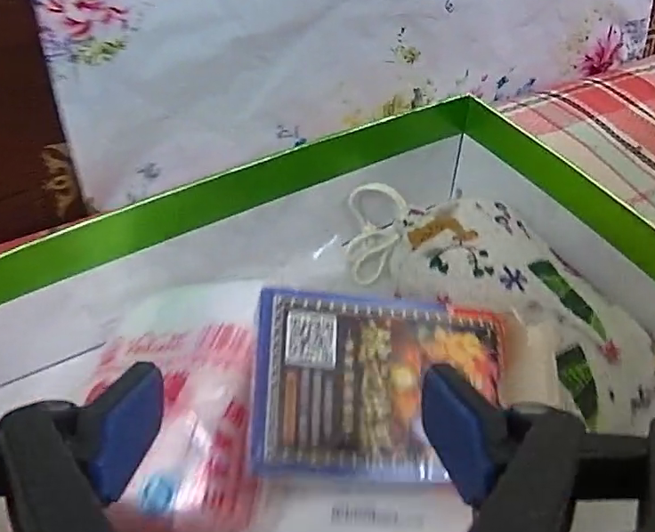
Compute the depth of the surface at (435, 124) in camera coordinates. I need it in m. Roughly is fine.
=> around 0.31 m
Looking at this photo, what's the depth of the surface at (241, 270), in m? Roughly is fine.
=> around 0.29 m
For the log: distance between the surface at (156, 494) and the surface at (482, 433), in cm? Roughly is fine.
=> around 12 cm
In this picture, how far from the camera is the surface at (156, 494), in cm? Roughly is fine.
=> around 18 cm
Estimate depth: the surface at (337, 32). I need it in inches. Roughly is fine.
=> around 14 in
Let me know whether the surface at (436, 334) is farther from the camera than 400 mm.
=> no
